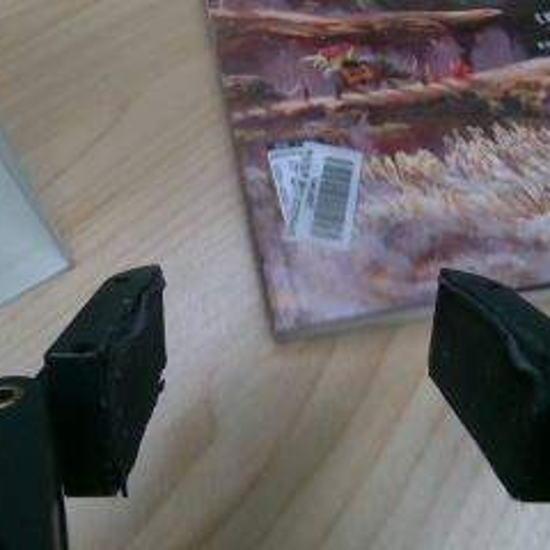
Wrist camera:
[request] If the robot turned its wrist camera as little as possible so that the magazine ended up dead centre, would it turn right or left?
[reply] Right
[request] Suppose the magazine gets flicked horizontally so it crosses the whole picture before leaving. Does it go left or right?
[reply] Left
